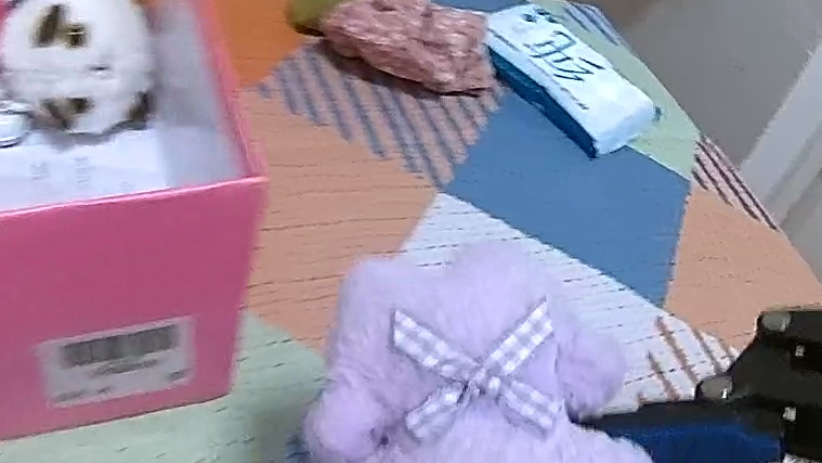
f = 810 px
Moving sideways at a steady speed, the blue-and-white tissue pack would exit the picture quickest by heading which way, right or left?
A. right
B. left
A
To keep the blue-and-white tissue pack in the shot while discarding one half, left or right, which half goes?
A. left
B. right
A
